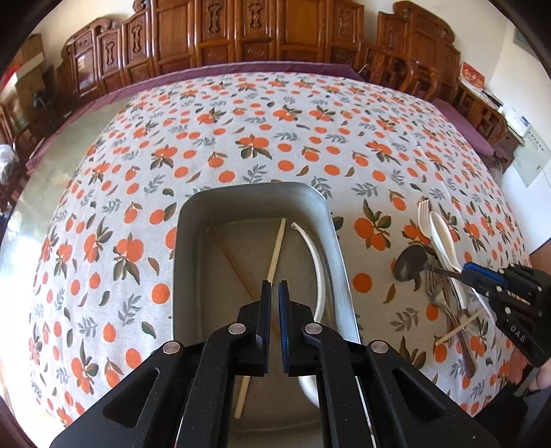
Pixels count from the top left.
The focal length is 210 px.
Q: Can you tell me which is farther away, the grey metal bin at (335,248) or the white ladle-like spoon at (318,269)? Answer in JSON.
A: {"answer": "white ladle-like spoon"}
Q: For this image, determine the depth of the brown chopstick at (230,255). [cm] Answer in JSON.
A: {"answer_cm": 20.1}
Q: How far back from the lens is the pale chopstick at (273,261) (cm)? Answer in JSON.
A: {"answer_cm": 19.8}
Q: Give the depth of the spot at (311,165) relative to the camera. [cm] Answer in JSON.
A: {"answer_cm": 27.0}
Q: Could you tell me how far apart the white ladle-like spoon at (318,269) and the brown chopstick at (230,255) really are (cm)? Answer in JSON.
A: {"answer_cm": 8.4}
Q: Let me know the depth of the spot at (425,280). [cm] Answer in JSON.
A: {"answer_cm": 19.4}
Q: How much larger is the depth of the spot at (286,124) than that of the spot at (222,309) (cm)? Answer in JSON.
A: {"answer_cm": 14.3}
